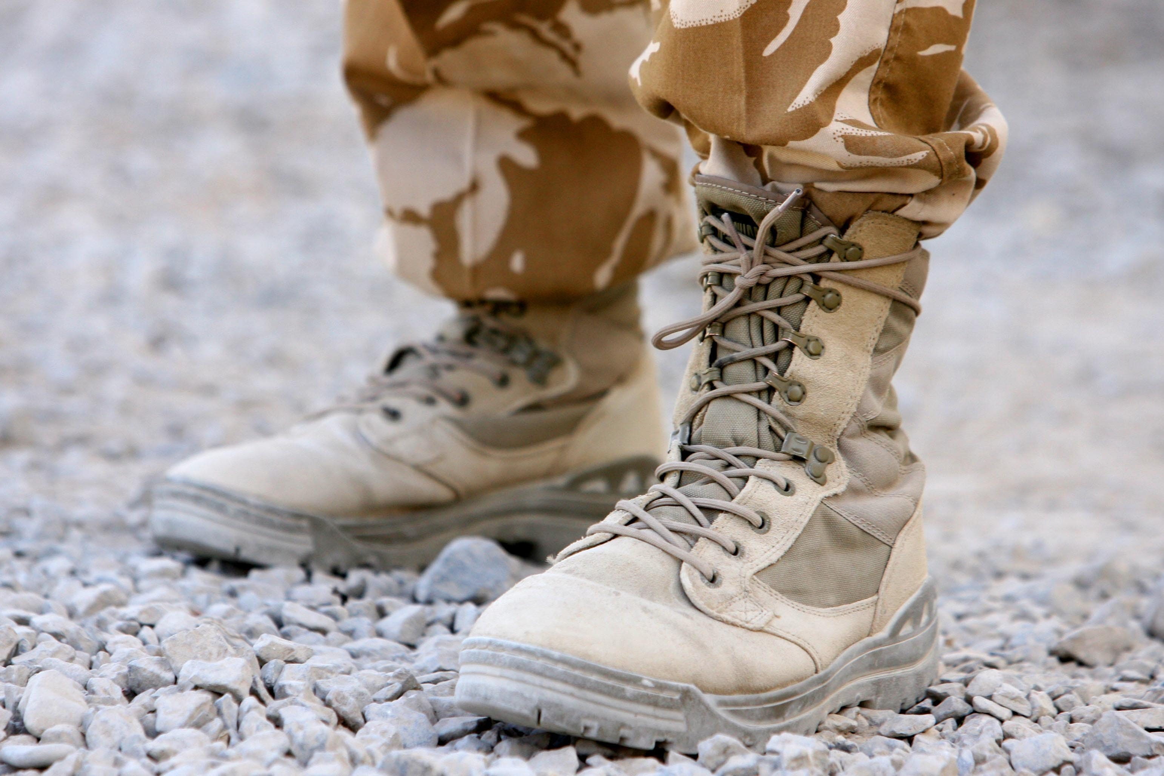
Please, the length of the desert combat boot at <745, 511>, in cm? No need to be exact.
~26 centimeters.
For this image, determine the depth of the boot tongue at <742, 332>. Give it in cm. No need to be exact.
~74 centimeters.
